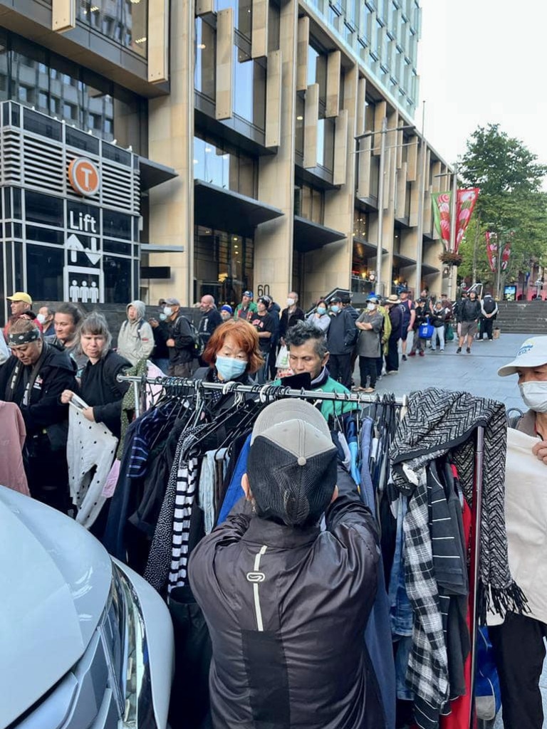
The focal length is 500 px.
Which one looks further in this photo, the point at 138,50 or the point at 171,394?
the point at 138,50

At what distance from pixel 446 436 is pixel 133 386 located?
2.14m

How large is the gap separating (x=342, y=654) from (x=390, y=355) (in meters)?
10.8

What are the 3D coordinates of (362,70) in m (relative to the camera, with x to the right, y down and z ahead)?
(5.63, -18.50, 31.20)

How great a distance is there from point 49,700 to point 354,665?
2.73 feet

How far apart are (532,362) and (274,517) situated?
1.35m

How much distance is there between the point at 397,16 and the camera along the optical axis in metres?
38.1

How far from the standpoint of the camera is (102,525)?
3824 millimetres

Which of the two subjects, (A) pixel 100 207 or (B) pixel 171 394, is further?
(A) pixel 100 207

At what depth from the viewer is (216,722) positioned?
1.57 metres

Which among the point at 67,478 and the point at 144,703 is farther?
the point at 67,478

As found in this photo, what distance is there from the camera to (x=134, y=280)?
16188 mm

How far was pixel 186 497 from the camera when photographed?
7.79ft

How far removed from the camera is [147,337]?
311 inches

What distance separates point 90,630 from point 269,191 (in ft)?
83.0

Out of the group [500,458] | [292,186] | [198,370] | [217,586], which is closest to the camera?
[217,586]

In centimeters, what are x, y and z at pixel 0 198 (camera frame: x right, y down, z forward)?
(-709, -431, 1285)

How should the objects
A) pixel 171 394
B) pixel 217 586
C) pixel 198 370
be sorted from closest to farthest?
1. pixel 217 586
2. pixel 171 394
3. pixel 198 370

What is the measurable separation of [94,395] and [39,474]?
0.78m

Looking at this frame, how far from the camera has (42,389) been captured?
12.0 ft

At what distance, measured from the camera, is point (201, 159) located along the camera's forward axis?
21.7 meters

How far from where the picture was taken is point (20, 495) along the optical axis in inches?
83.2

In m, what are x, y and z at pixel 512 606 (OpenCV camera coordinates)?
(0.97, 0.98, 2.01)
